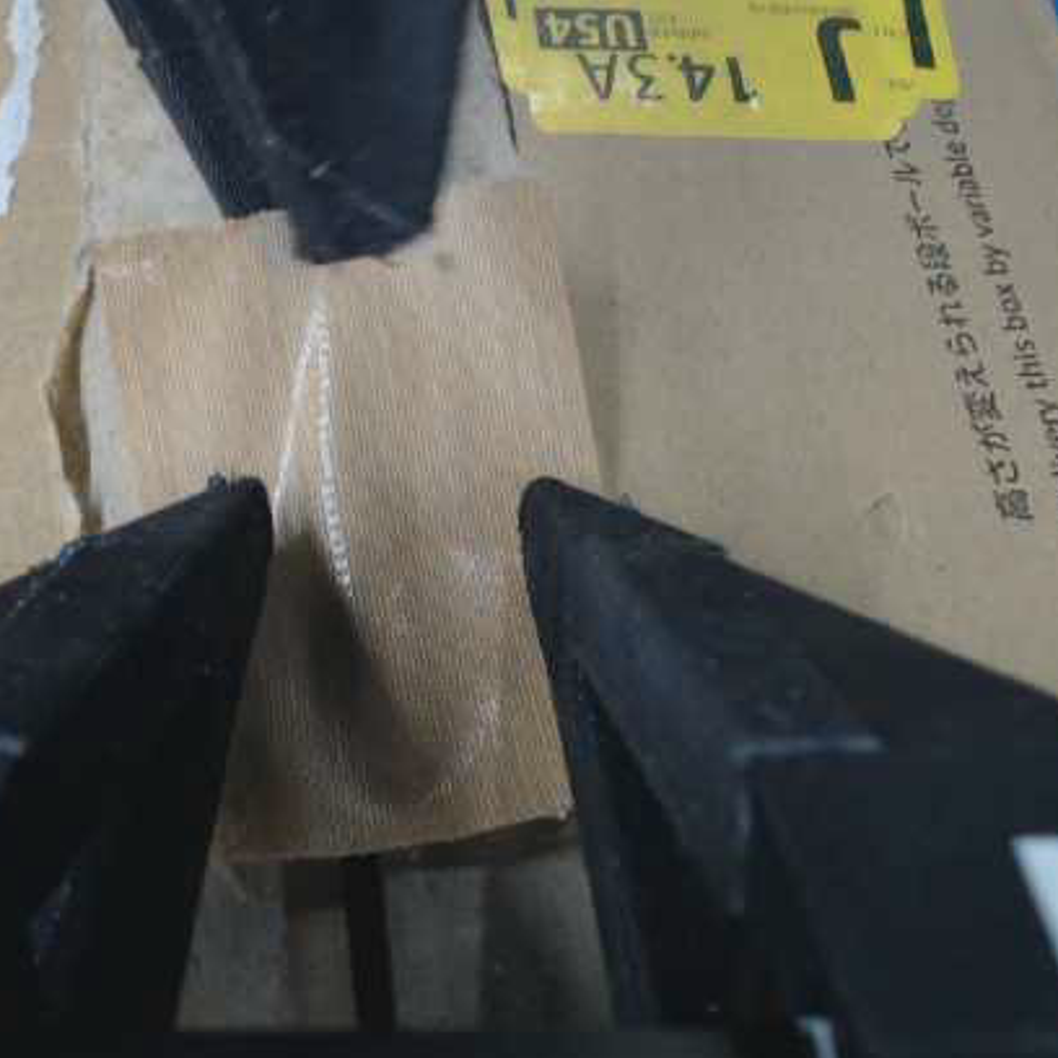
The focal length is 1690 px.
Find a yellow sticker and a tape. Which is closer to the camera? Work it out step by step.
Yellow sticker: pixel (717, 40), depth ≈ 20.8 cm
Tape: pixel (382, 429), depth ≈ 16.1 cm
Compare the depths: 16.1 < 20.8
Answer: tape
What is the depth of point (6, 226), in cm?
20.1
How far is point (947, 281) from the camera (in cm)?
19.0
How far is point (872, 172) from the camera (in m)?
0.20
